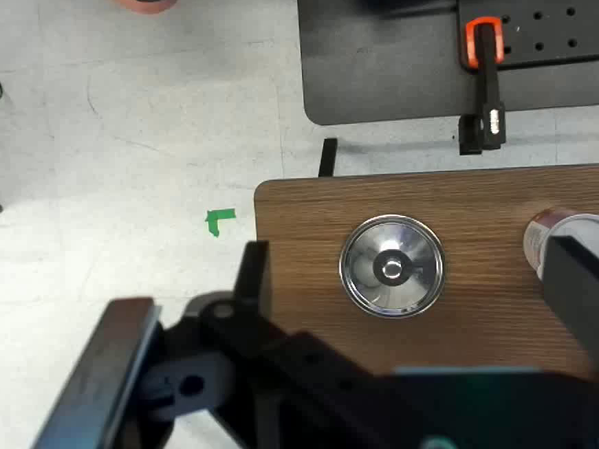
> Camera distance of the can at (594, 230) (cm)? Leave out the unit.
39.3
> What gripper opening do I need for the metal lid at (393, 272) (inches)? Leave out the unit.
3.9
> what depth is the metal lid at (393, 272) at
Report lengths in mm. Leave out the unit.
483
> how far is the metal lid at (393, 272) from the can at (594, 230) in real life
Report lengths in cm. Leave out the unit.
17.6
